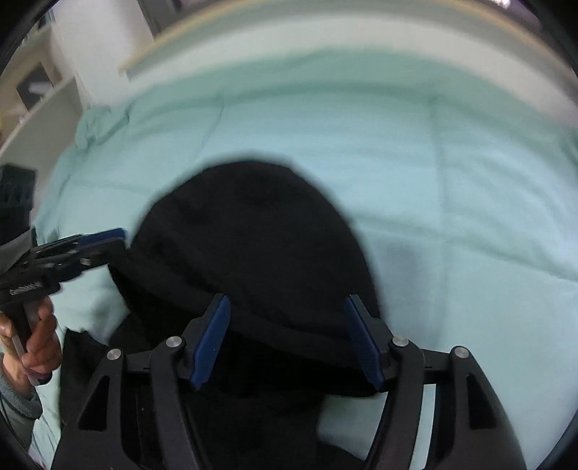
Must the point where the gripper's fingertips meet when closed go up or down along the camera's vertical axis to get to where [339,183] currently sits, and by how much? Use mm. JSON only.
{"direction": "up", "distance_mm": 107}

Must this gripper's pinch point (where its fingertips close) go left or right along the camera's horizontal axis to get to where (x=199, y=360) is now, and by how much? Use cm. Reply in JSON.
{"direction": "left", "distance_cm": 3.4}

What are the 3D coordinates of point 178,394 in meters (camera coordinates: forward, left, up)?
(0.050, 0.033, -0.047)

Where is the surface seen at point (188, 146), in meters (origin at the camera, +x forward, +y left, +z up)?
(0.371, 0.191, 0.180)

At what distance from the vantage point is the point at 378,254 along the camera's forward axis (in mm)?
212

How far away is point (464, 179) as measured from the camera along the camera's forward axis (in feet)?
0.747

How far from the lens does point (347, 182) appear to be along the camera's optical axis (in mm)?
263

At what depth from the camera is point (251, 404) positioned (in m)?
0.150

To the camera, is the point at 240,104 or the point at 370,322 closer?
the point at 370,322

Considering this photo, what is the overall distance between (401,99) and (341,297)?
1.196 feet

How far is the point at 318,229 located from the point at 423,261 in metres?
0.116

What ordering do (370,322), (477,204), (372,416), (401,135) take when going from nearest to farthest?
(370,322) < (372,416) < (477,204) < (401,135)

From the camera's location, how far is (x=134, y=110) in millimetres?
467

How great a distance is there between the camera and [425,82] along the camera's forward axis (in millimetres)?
283

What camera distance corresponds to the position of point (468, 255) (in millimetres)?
187

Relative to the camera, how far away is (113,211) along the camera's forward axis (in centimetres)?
34.1

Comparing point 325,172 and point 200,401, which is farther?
point 325,172

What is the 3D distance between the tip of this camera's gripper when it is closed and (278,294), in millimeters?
48

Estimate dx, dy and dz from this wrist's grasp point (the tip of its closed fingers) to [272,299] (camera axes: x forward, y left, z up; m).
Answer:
(0.044, 0.013, -0.010)

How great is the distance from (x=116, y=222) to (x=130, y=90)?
54.7 centimetres

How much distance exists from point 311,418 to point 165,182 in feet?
1.294

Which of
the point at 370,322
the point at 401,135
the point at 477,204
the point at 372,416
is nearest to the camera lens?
the point at 370,322

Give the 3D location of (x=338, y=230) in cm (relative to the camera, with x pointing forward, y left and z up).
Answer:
(19.7, -4.6, 0.9)

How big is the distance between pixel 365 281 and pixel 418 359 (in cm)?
11.5

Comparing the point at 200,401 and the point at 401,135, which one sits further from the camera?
the point at 401,135

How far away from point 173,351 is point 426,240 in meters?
0.242

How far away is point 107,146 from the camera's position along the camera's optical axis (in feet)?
1.606
